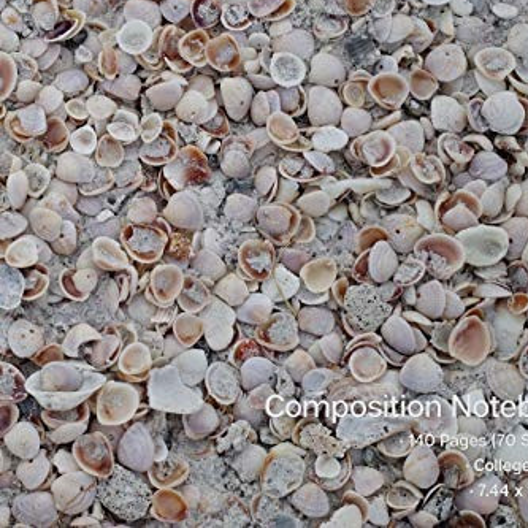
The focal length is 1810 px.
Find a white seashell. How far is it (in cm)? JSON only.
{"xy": [65, 395], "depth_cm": 93.1}
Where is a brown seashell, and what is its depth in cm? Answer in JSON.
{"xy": [470, 341], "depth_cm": 96.7}
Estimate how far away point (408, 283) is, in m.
0.976
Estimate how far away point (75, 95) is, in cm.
101.7
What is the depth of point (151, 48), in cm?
102.5
